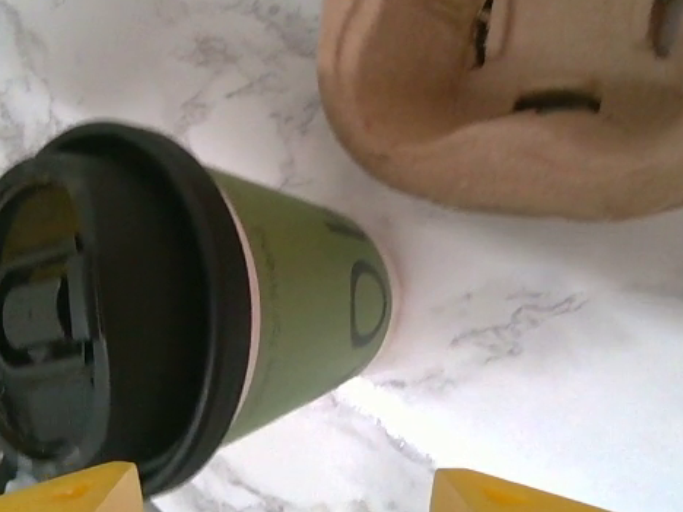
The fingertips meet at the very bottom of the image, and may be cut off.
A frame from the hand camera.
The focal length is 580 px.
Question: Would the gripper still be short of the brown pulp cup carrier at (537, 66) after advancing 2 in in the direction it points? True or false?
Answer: True

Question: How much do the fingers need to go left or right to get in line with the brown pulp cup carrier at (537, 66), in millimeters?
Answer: Right 68 mm

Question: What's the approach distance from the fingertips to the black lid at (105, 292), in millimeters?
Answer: 27 mm

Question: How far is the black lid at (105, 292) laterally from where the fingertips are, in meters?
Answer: Left 0.034 m

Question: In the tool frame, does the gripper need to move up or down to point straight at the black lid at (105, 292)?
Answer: Up

